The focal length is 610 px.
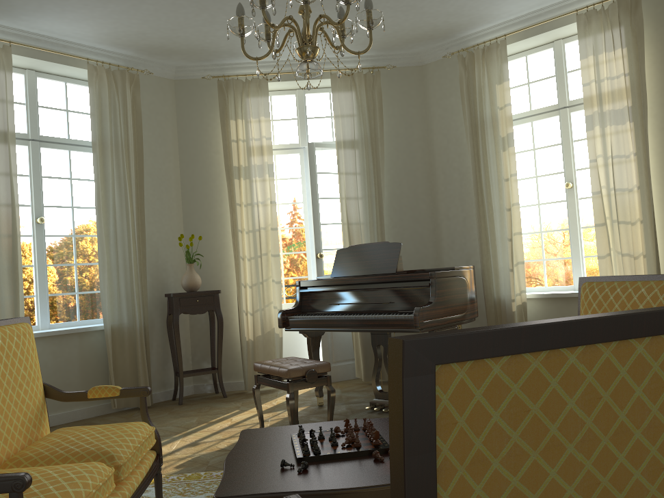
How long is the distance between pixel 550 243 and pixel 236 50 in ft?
12.6

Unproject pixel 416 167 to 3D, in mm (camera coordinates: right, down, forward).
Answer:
(949, -922, 6854)

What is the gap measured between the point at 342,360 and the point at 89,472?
4.84 meters

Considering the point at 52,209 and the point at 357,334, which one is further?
the point at 357,334

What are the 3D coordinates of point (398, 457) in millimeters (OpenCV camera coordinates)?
(93, 292, 845)

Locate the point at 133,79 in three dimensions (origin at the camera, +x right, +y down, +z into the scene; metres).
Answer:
(-2.02, -1.72, 6.18)

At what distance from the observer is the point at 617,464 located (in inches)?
38.6

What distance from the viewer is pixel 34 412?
2739 mm

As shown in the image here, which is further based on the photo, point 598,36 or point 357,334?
point 357,334

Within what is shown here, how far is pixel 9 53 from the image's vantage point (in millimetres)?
5332

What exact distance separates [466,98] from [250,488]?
5178 millimetres

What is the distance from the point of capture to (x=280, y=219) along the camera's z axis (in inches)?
279

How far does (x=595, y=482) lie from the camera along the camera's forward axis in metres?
0.96

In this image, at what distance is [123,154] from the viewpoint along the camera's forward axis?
6029 millimetres

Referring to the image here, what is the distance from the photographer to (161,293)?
6.43 m

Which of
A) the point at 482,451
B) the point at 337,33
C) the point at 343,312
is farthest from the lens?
the point at 343,312

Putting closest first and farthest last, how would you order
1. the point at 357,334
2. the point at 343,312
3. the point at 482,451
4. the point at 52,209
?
1. the point at 482,451
2. the point at 343,312
3. the point at 52,209
4. the point at 357,334

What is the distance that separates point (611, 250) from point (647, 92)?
1414 millimetres

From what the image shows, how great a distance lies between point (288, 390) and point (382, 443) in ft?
6.39

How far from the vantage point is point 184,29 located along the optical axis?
5.73 m

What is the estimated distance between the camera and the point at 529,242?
641cm

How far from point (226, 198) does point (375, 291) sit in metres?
2.53

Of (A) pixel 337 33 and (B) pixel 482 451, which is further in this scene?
(A) pixel 337 33
